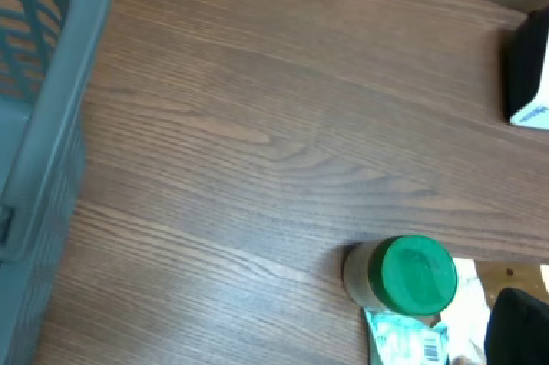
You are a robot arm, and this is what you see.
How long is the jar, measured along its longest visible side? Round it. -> 10 centimeters end to end.
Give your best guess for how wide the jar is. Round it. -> 6 centimeters wide.
